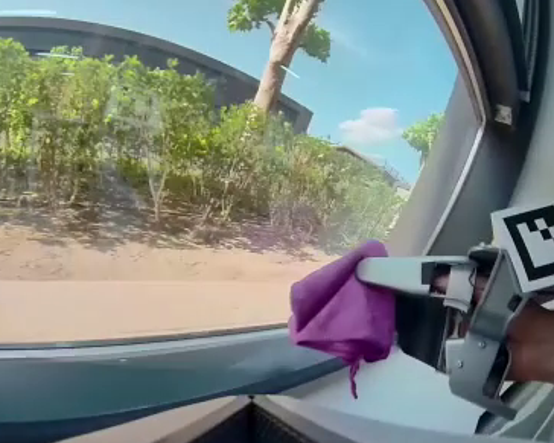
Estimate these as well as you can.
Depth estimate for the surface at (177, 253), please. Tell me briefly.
Around 867 mm.
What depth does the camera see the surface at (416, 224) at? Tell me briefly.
Looks like 633 mm.
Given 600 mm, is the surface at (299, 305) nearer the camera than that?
Yes.
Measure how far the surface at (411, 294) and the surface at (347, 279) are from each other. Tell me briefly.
My estimate is 66 mm.
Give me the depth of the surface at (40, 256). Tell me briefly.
The camera is 497 mm from the surface at (40, 256).
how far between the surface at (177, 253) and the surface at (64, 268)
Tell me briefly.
Approximately 428 mm.
